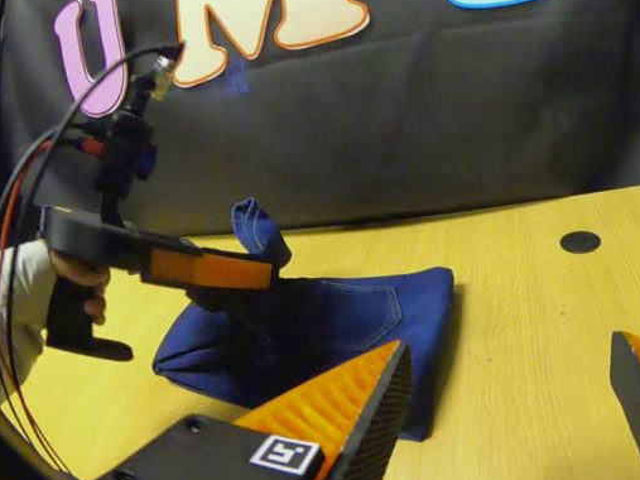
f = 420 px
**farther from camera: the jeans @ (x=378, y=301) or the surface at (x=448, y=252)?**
The surface at (x=448, y=252)

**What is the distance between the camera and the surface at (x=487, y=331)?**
Roughly 39.4 cm

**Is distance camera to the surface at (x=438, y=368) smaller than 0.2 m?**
No

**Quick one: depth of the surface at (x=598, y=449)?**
Roughly 22.5 cm

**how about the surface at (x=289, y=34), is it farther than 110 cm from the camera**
No

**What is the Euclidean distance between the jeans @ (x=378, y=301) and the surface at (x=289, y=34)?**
Roughly 44.9 cm

